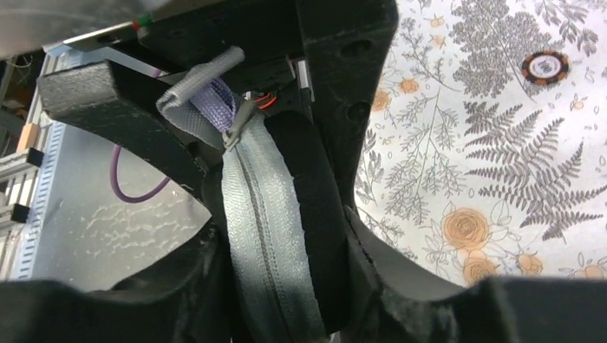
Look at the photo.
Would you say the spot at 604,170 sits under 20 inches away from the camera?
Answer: yes
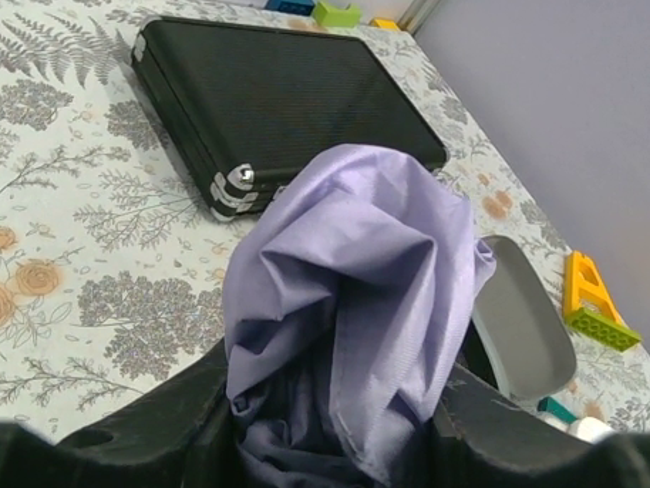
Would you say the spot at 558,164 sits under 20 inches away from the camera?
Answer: no
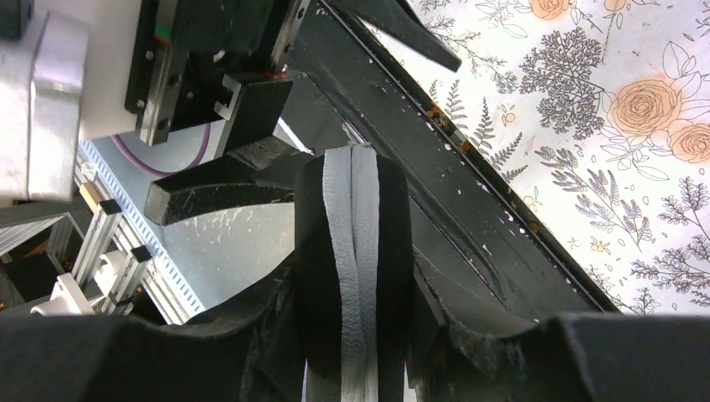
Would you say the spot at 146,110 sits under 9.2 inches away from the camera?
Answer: yes
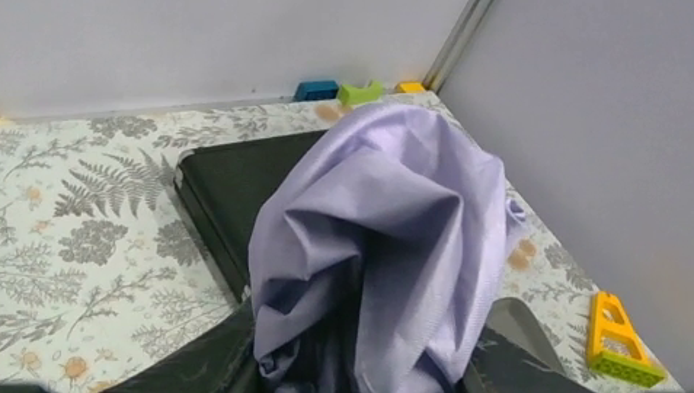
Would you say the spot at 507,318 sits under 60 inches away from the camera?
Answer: yes
